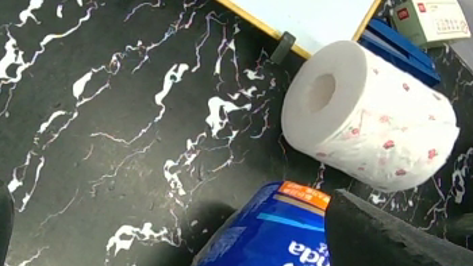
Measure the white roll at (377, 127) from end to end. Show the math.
Physical size ~ 15.1 cm
Edges: (296, 78), (441, 165)
Size in pixels = sqrt((441 - 296)**2 + (165 - 78)**2) = 169 px
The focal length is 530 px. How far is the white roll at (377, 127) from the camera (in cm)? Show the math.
Depth = focal length * physical size / size in pixels = 530 * 15.1 / 169 = 47.4 cm
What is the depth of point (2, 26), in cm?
40.2
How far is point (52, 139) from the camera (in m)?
0.397
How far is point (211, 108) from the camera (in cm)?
47.8
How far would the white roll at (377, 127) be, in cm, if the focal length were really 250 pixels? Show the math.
Depth = focal length * physical size / size in pixels = 250 * 15.1 / 169 = 22.3 cm
